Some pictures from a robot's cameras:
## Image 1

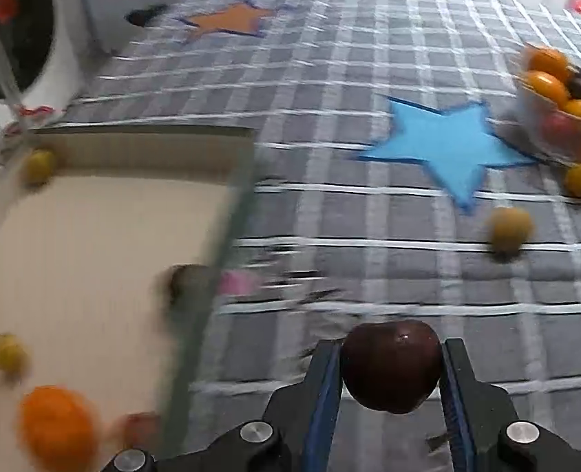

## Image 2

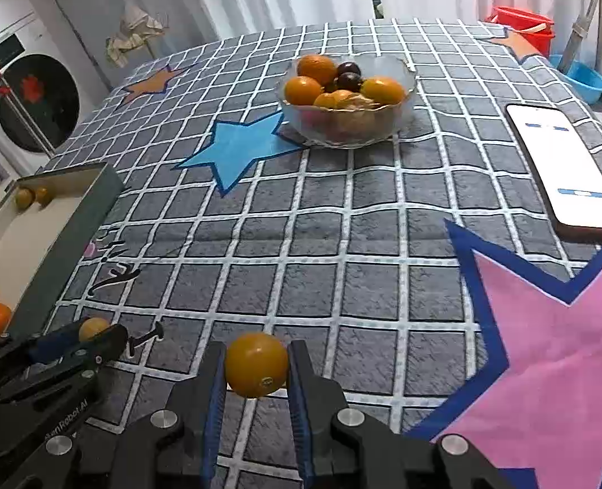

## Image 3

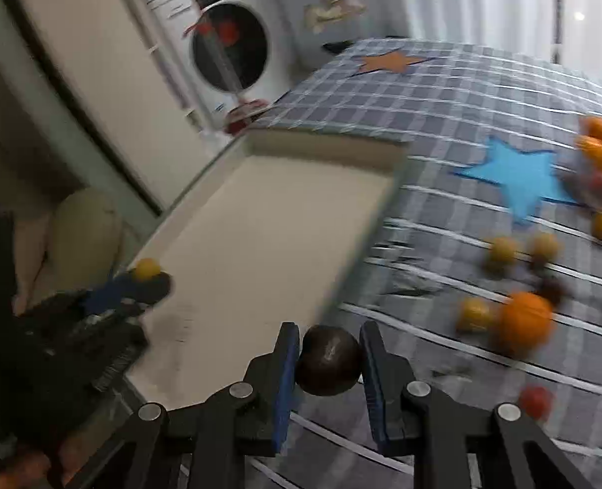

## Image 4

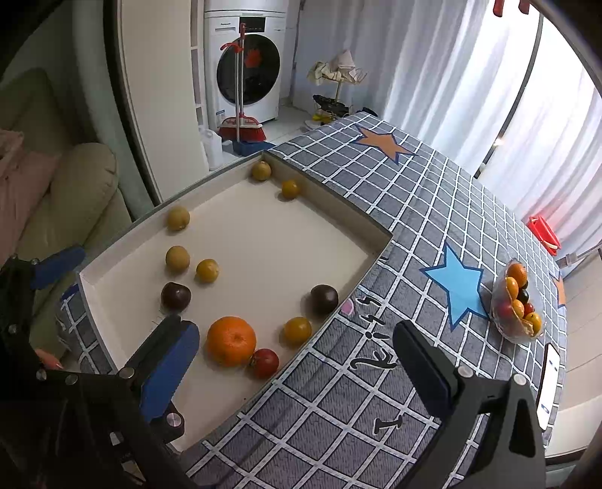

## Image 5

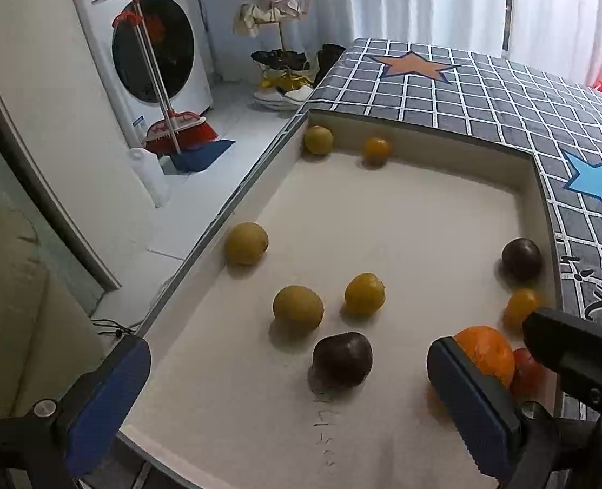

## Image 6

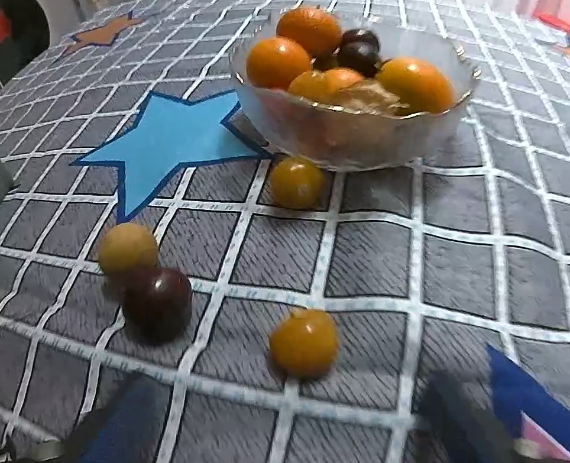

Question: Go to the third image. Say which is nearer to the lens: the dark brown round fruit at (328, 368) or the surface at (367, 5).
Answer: the dark brown round fruit at (328, 368)

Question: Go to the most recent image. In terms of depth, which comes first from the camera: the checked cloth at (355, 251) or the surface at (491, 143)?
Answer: the checked cloth at (355, 251)

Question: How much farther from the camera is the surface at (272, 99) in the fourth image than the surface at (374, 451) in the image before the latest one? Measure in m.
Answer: 1.222 m

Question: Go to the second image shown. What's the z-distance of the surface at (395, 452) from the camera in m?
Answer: 0.062 m

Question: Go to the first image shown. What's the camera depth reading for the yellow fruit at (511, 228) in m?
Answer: 0.200 m

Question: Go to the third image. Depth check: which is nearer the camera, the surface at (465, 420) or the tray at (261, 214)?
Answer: the surface at (465, 420)

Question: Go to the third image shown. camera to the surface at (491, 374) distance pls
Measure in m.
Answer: 0.150 m

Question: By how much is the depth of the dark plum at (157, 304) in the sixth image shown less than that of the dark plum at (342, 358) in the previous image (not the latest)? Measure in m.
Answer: 0.021 m

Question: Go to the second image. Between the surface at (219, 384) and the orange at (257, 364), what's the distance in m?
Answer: 0.016 m

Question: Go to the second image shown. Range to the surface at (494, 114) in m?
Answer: 0.289 m

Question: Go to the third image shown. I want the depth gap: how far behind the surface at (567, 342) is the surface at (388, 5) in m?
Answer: 1.057 m

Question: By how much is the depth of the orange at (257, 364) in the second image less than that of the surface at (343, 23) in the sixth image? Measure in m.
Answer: 0.101 m

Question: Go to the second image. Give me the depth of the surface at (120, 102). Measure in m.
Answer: 0.506 m

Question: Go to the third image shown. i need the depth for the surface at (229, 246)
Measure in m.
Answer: 0.282 m

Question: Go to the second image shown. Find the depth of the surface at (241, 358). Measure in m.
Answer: 0.103 m

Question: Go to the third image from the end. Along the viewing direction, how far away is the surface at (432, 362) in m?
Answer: 0.068 m

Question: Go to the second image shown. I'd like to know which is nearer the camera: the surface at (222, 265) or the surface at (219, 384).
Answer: the surface at (219, 384)

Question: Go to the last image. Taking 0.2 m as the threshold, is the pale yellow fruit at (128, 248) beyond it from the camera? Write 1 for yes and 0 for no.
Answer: 0

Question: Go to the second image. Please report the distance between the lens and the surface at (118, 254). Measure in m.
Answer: 0.259 m

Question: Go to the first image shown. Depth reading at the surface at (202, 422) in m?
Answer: 0.175 m

